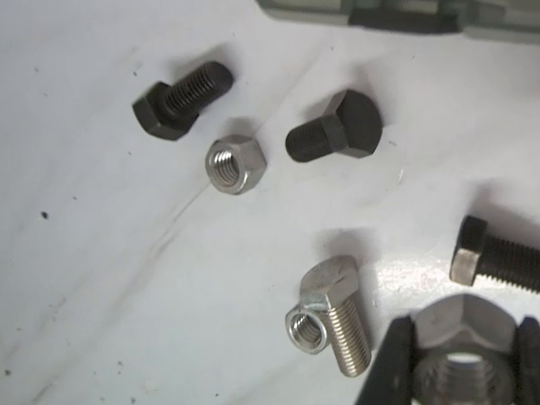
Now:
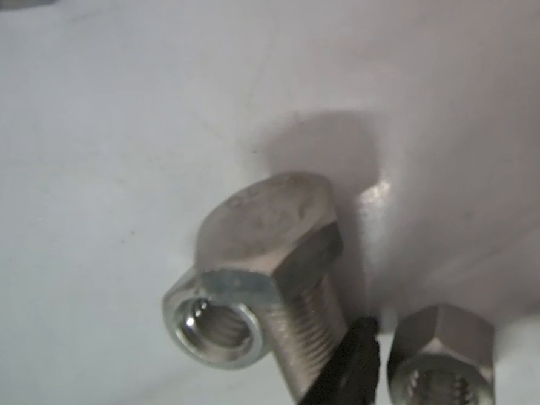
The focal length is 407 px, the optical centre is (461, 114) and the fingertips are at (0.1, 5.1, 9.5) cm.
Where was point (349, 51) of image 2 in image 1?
[360, 202]
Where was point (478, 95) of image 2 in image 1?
[411, 220]
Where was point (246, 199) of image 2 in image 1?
[319, 267]
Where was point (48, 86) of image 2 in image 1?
[248, 219]
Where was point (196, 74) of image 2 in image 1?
[302, 214]
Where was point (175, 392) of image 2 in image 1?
[287, 376]
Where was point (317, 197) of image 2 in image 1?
[347, 264]
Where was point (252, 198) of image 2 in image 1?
[321, 267]
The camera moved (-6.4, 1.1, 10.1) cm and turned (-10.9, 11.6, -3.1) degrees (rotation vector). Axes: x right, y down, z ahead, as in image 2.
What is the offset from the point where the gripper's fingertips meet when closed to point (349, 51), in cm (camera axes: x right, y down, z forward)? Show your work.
Same point in image 1: (360, 202)
Lens distortion: small
Corrected for the turn = (360, 202) rotated by (10.9, -11.6, 3.1) degrees = (267, 118)
Disparity in x = 267 - 349 = -82 px
Pixels from centre = 267 - 461 = -194 px
Depth = (focal length * move right - pixels from centre * move ahead) / disparity = (407 * (-6.4) - (-194) * 10.1) / (-82) = (-2604.8 - (-1959.4)) / (-82) = -645.4 / (-82) = 7.9 cm
Right of the camera = (x - centre x) * depth / focal length = (349 - 461) * 7.9 / 407 = -2.2 cm
Down from the camera = (y - centre y) * depth / focal length = (51 - 114) * 7.9 / 407 = -1.2 cm
From the fingertips = (right, down, depth) - fingertips = (-2.2, -1.2, 7.9) - (0.1, 5.1, 9.5) = (-2.3, -6.3, -1.6) cm
Between the fingers? no
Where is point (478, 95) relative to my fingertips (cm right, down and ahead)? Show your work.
Same point in image 1: (411, 220)
Lens distortion: small
Corrected for the turn = (411, 220) rotated by (10.9, -11.6, 3.1) degrees = (323, 138)
Disparity in x = 323 - 478 = -155 px
Pixels from centre = 323 - 461 = -138 px
Depth = (focal length * move right - pixels from centre * move ahead) / disparity = (407 * (-6.4) - (-138) * 10.1) / (-155) = (-2604.8 - (-1393.8)) / (-155) = -1211 / (-155) = 7.8 cm
Right of the camera = (x - centre x) * depth / focal length = (478 - 461) * 7.8 / 407 = 0.3 cm
Down from the camera = (y - centre y) * depth / focal length = (95 - 114) * 7.8 / 407 = -0.4 cm
From the fingertips = (right, down, depth) - fingertips = (0.3, -0.4, 7.8) - (0.1, 5.1, 9.5) = (0.2, -5.5, -1.7) cm
Between the fingers? no
